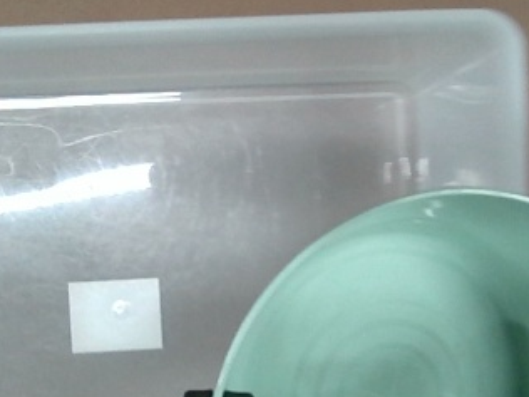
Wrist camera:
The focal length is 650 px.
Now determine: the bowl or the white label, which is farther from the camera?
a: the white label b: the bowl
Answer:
a: the white label
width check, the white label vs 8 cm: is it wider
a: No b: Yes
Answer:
a: No
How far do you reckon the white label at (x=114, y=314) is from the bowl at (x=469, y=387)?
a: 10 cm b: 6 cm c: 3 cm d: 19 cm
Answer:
d: 19 cm
